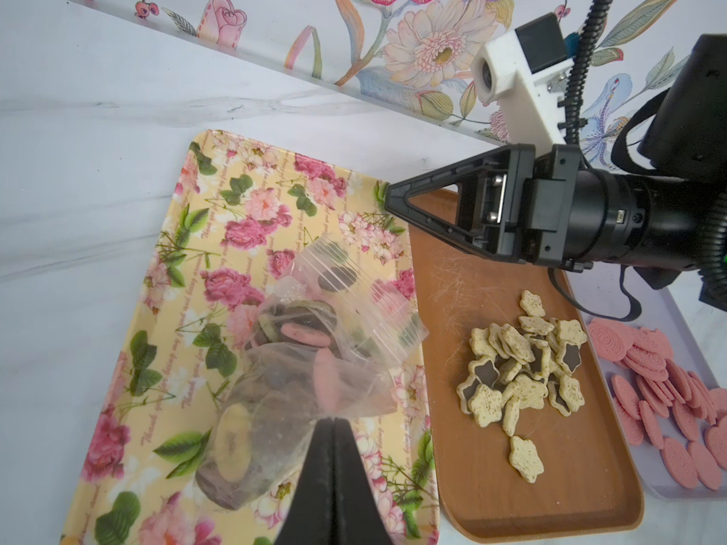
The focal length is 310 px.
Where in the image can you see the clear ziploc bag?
(367, 309)

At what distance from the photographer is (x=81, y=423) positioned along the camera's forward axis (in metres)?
0.16

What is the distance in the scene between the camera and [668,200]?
0.20m

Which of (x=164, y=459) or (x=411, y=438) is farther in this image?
(x=411, y=438)

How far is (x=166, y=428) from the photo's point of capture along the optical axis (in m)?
0.17

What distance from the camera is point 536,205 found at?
0.587 feet

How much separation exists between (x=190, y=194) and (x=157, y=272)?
7.3cm

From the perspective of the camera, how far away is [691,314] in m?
0.52

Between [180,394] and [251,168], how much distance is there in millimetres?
190

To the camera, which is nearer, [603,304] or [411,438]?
[411,438]

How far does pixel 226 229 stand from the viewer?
0.794ft

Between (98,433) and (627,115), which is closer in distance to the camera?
(98,433)

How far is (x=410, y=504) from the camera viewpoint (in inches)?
8.74

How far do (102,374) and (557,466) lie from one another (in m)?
0.36

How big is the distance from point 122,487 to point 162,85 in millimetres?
313

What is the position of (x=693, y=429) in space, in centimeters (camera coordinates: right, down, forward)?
(36.6, 16.4, 38.5)

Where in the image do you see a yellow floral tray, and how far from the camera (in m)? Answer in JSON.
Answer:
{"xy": [166, 302], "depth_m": 0.202}

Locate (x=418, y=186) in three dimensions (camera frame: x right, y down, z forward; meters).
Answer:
(0.035, -0.053, 0.205)

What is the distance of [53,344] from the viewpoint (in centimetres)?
16.8
